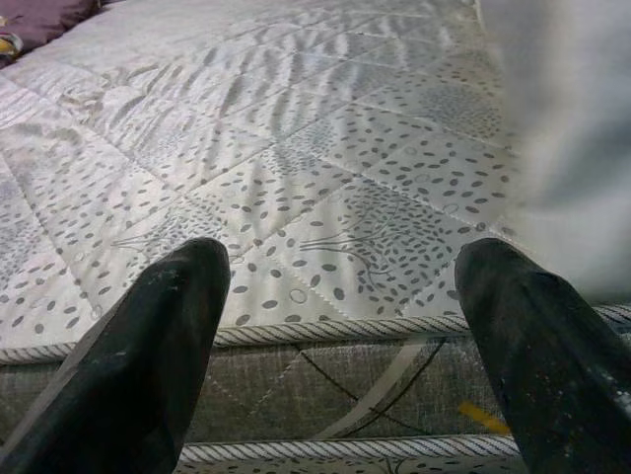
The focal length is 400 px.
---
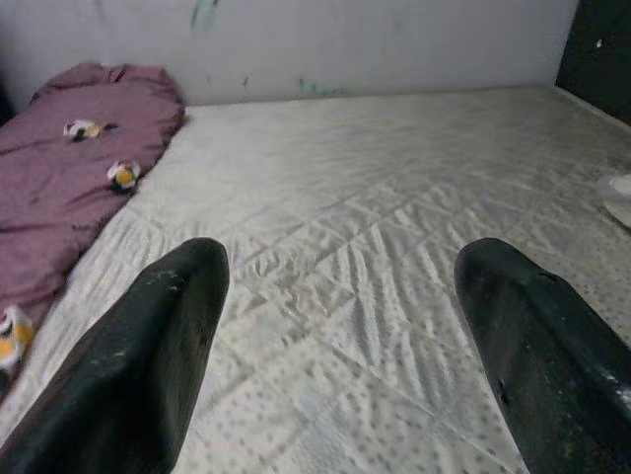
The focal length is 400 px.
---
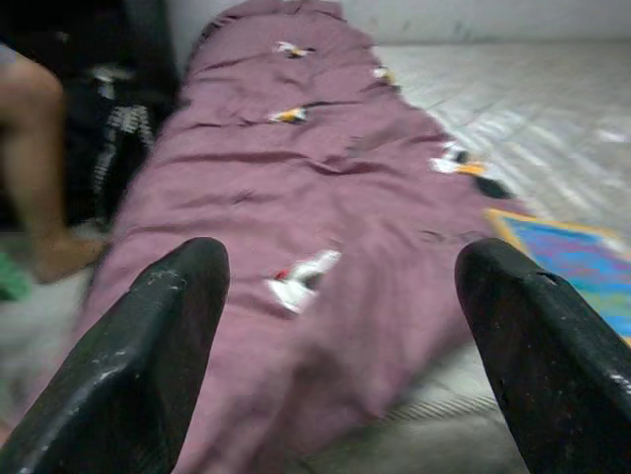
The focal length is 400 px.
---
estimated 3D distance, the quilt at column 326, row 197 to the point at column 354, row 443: 278 millimetres
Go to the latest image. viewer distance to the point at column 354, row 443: 252 millimetres
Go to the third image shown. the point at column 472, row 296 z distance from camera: 93 millimetres
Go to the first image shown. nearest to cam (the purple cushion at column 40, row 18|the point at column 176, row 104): the point at column 176, row 104
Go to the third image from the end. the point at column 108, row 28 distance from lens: 948 millimetres
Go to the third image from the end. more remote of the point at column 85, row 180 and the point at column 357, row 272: the point at column 85, row 180
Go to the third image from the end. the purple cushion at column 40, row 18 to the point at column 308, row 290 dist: 1193 millimetres
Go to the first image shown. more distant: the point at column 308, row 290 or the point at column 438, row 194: the point at column 438, row 194
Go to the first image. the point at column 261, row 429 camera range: 219 millimetres
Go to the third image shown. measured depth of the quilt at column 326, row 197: 467 millimetres
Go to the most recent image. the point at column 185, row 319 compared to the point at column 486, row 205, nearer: the point at column 185, row 319
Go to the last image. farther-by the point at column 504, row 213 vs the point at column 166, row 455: 346 millimetres
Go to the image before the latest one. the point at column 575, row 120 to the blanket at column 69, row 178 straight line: 1237 millimetres
